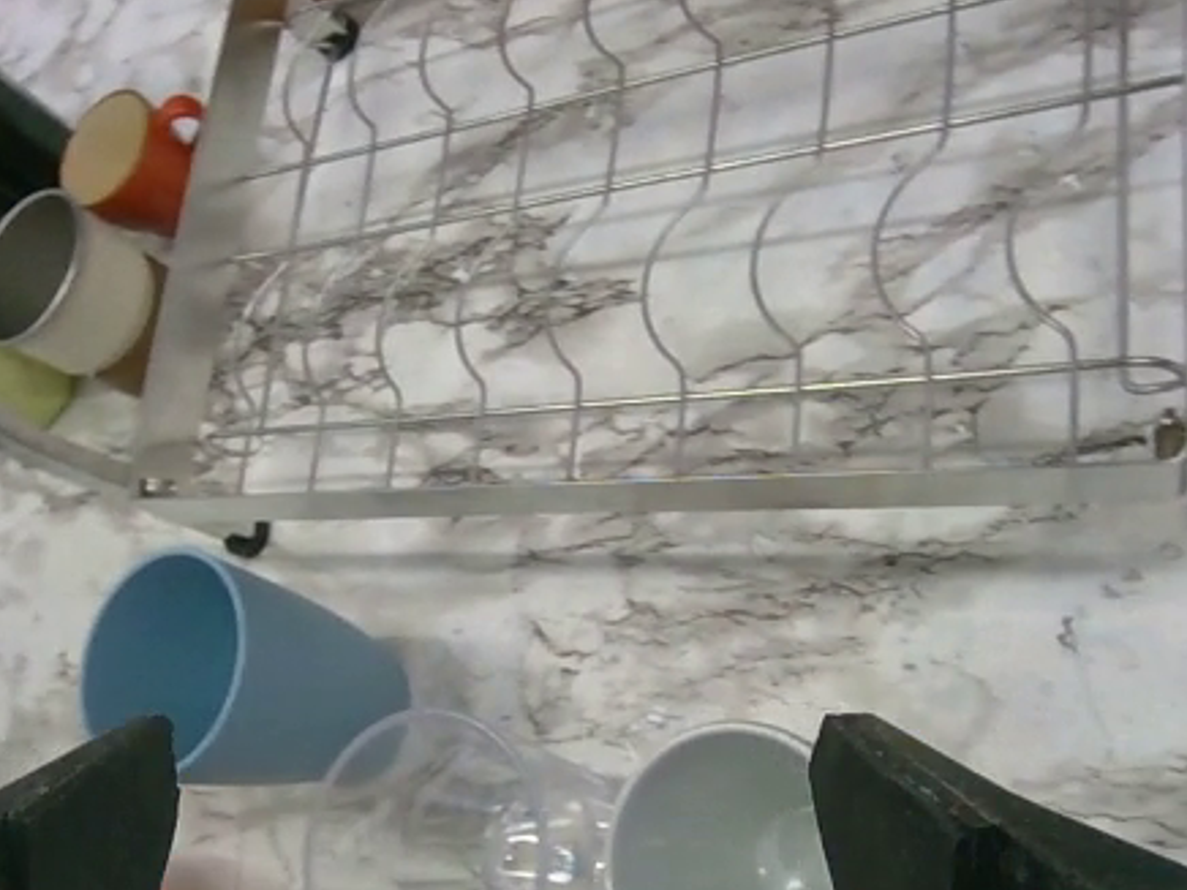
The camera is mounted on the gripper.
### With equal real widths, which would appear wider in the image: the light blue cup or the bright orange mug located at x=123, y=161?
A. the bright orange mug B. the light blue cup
B

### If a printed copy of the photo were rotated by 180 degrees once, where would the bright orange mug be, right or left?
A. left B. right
B

